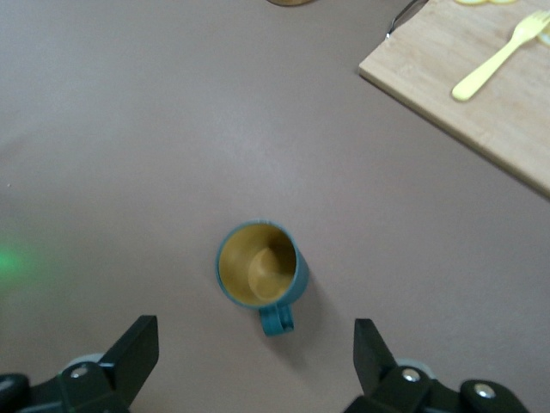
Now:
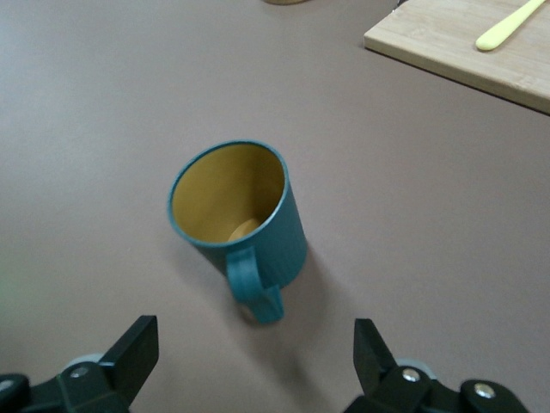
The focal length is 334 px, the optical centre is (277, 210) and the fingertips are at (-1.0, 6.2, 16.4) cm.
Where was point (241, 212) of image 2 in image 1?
[258, 247]
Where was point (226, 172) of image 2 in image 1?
[250, 234]
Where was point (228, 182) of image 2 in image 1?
[250, 237]
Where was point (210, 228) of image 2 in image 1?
[239, 268]
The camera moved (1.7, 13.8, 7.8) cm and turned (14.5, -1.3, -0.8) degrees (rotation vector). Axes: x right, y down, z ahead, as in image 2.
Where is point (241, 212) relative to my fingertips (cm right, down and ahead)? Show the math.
Same point in image 1: (258, 247)
Lens distortion: small
Without the rotation = (258, 247) rotated by (-14.5, 1.3, 0.8) degrees = (264, 337)
Shift in y = 337 - 212 = 125 px
Pixels from centre = 337 - 210 = 127 px
Depth = (focal length · move down - pixels from centre · move ahead) / shift = (334 · 13.8 - 127 · 7.8) / 125 = (4609.2 - 990.6) / 125 = 3618.6 / 125 = 28.9 cm
Right of the camera = (x - centre x) · depth / focal length = (241 - 277) · 28.9 / 334 = -3.1 cm
Down from the camera = (y - centre y) · depth / focal length = (212 - 210) · 28.9 / 334 = 0.2 cm
Offset = (right, down, depth) - fingertips = (-3.1, 0.2, 28.9) - (-1.0, 6.2, 16.4) = (-2.1, -6.0, 12.5) cm
Would closing now pinch that exact spot? no
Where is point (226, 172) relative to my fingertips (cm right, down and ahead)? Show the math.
Same point in image 1: (250, 234)
Lens distortion: small
Without the rotation = (250, 234) rotated by (-14.5, 1.3, 0.8) degrees = (255, 322)
Shift in y = 322 - 172 = 150 px
Pixels from centre = 322 - 210 = 112 px
Depth = (focal length · move down - pixels from centre · move ahead) / shift = (334 · 13.8 - 112 · 7.8) / 150 = (4609.2 - 873.6) / 150 = 3735.6 / 150 = 24.9 cm
Right of the camera = (x - centre x) · depth / focal length = (226 - 277) · 24.9 / 334 = -3.8 cm
Down from the camera = (y - centre y) · depth / focal length = (172 - 210) · 24.9 / 334 = -2.8 cm
Offset = (right, down, depth) - fingertips = (-3.8, -2.8, 24.9) - (-1.0, 6.2, 16.4) = (-2.8, -9.0, 8.5) cm
Would closing now pinch that exact spot? no
